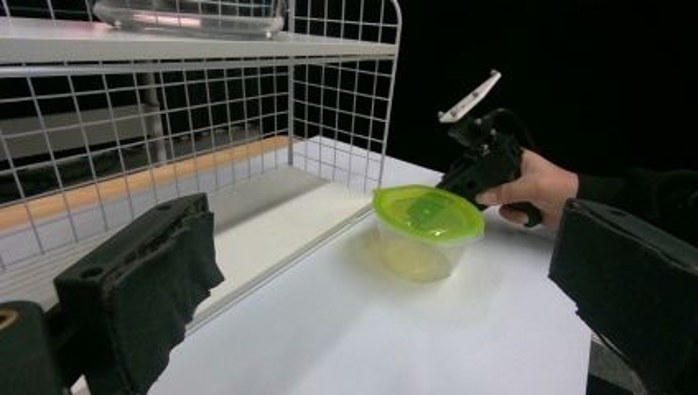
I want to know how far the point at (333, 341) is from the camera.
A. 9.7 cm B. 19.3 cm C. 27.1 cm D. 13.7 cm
C

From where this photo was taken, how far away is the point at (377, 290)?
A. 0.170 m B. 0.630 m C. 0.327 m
C

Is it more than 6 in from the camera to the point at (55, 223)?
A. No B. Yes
B

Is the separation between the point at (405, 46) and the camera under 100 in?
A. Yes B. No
A

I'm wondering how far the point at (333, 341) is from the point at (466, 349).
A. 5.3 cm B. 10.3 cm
B

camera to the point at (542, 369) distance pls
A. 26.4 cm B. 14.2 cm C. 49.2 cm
A

